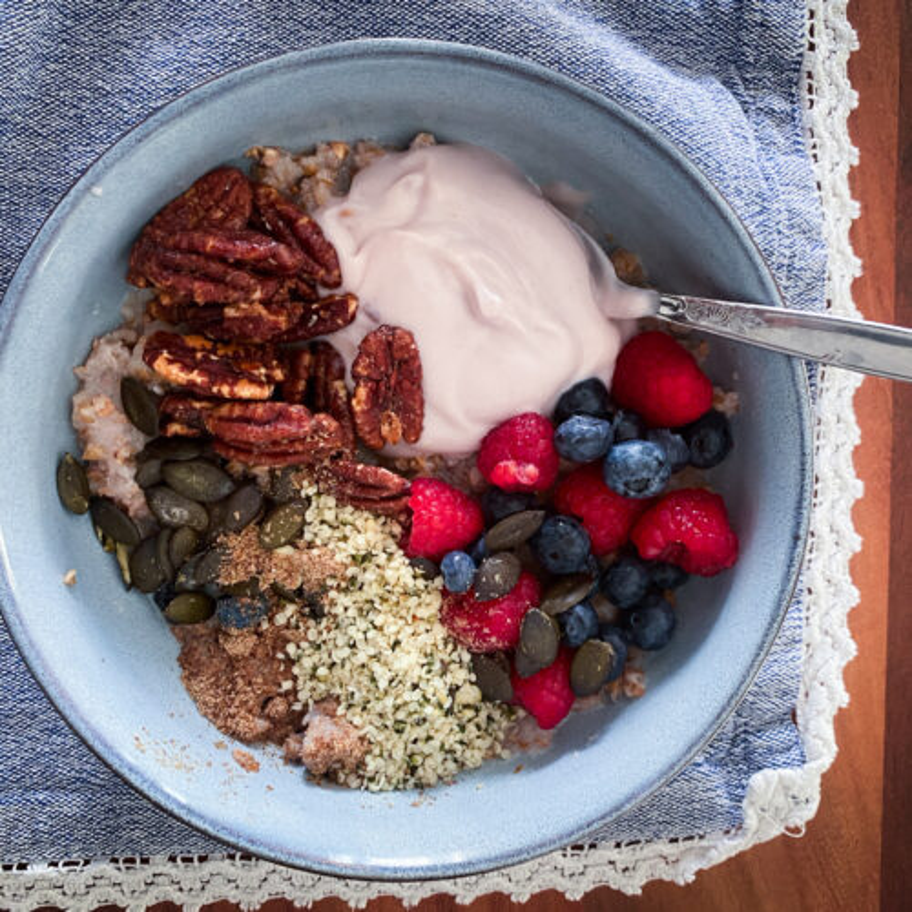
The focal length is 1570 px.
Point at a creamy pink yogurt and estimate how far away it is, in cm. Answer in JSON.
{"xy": [476, 287], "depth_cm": 30.8}
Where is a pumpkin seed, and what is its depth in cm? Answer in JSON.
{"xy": [197, 480], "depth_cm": 31.2}
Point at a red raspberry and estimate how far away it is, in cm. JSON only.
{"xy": [688, 533], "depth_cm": 30.8}
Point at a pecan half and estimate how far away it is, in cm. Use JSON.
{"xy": [214, 365], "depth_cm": 30.6}
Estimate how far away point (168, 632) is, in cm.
32.4
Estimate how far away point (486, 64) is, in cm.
29.7
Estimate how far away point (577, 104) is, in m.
0.300
